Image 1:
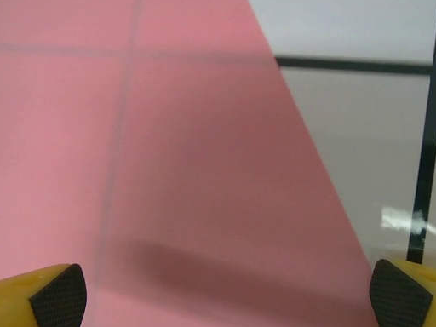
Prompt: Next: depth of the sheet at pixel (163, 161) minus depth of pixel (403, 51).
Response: 2.1 cm

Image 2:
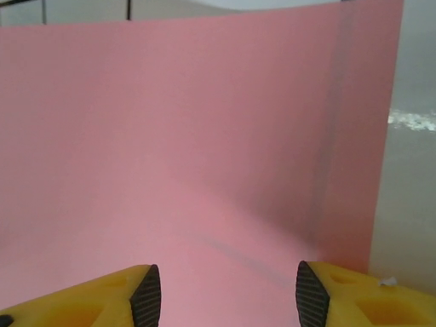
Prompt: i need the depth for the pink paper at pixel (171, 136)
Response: 13.5 cm

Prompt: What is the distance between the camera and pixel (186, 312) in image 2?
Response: 14.4 cm

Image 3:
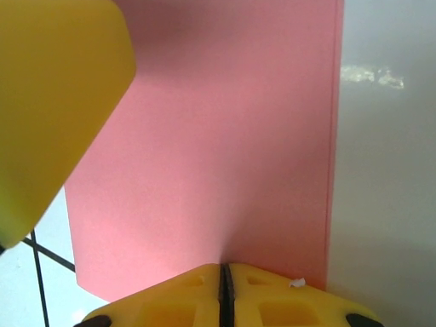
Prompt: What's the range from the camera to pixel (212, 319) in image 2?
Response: 13.3 cm

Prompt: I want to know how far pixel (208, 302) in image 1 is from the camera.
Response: 10.9 cm

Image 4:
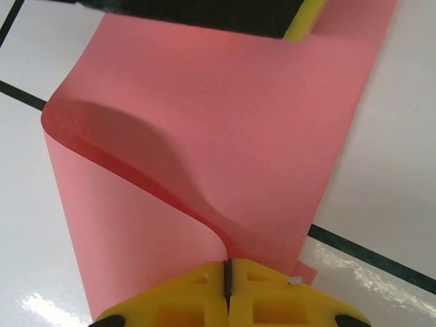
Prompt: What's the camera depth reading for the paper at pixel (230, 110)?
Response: 11.2 cm

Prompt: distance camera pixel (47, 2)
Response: 12.8 cm

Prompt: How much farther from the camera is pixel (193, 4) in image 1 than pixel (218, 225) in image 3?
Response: 2.4 cm

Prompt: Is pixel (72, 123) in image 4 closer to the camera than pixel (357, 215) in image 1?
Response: no

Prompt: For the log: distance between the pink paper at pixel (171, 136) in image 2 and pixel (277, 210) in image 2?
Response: 5.4 cm

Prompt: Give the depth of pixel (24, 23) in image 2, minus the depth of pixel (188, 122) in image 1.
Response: 12.2 cm

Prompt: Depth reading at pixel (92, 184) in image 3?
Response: 11.7 cm

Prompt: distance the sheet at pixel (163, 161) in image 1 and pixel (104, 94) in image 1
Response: 3.5 cm

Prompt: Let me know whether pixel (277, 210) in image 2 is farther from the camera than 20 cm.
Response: no

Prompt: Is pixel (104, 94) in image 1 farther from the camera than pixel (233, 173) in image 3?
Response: yes

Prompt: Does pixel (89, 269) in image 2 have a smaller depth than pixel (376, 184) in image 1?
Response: no

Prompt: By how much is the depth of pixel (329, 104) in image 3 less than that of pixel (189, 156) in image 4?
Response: 4.4 cm

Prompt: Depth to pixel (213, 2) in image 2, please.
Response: 11.1 cm

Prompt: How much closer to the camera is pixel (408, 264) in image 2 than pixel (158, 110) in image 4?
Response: 3.5 cm

